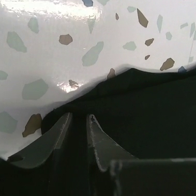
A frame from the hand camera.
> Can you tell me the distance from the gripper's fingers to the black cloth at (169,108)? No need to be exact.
About 11 centimeters
